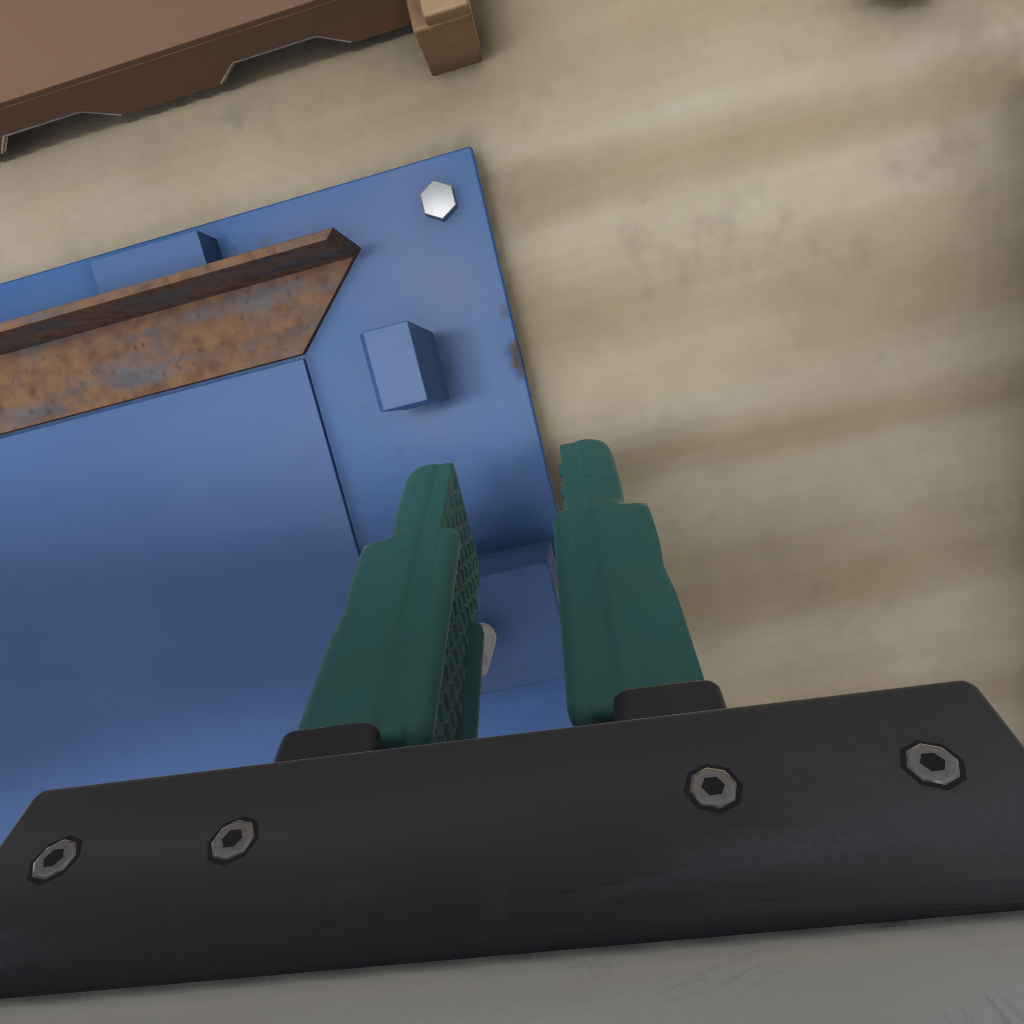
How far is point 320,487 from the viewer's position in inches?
9.90

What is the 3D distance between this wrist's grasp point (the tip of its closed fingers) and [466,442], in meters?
0.10

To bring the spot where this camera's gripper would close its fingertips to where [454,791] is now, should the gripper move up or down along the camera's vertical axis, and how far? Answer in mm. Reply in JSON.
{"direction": "down", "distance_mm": 27}

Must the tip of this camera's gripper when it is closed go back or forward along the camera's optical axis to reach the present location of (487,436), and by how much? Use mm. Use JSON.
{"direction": "forward", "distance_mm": 93}

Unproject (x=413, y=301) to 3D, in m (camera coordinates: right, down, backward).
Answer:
(-0.035, -0.074, -0.240)

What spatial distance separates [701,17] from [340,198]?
13.4 centimetres

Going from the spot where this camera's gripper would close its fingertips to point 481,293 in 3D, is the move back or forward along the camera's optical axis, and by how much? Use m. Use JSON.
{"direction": "forward", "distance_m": 0.084}

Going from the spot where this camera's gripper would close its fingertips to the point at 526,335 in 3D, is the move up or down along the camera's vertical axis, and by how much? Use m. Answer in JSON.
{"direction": "up", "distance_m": 0.063}

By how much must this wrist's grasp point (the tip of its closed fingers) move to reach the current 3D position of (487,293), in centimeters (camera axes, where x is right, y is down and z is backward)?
(-1.0, -7.5, -8.4)

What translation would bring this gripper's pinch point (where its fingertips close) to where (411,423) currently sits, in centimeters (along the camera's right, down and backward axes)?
(-3.8, -3.1, -9.4)

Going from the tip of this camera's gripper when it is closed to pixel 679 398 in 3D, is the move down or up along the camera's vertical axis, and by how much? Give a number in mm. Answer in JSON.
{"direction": "up", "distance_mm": 40}

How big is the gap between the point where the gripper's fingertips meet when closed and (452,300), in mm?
115

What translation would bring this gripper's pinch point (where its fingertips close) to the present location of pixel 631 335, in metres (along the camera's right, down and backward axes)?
(0.041, -0.062, -0.091)

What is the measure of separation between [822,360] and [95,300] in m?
0.24

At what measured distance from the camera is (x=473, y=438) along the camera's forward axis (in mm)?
247

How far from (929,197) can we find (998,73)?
41 mm

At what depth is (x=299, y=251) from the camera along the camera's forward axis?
0.704ft

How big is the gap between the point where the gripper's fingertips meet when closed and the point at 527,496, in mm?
95

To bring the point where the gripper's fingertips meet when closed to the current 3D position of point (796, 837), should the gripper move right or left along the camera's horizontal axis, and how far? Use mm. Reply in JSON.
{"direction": "right", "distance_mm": 21}

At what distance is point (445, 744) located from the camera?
6.8 cm
